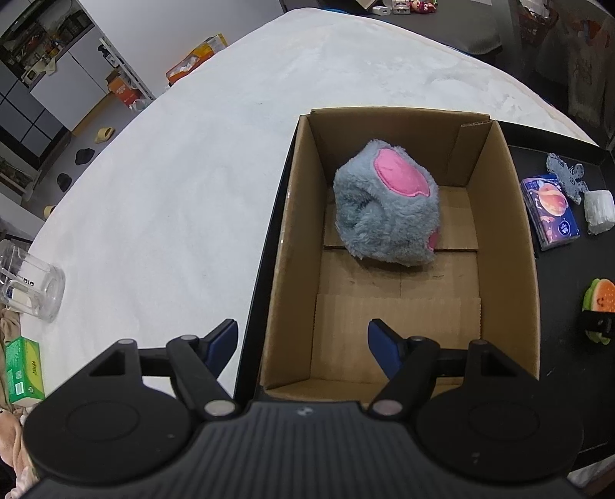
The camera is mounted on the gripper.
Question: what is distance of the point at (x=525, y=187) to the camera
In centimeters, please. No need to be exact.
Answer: 21 cm

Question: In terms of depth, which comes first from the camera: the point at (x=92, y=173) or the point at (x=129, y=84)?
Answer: The point at (x=92, y=173)

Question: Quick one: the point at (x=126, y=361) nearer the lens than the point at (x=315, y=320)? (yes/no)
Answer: Yes

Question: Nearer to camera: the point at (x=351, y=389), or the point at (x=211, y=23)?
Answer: The point at (x=351, y=389)

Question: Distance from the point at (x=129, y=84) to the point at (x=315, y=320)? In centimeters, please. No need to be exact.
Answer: 213 cm

